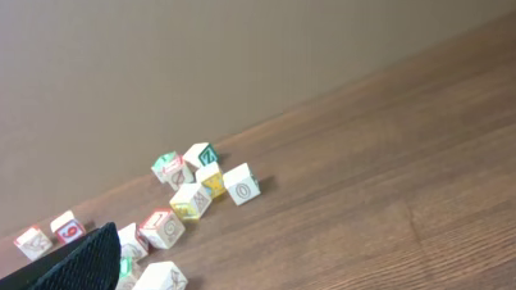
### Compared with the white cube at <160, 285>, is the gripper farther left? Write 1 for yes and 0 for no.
0

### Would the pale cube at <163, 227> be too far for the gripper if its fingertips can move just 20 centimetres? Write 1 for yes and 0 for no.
1

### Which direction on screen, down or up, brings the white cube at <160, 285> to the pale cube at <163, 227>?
up

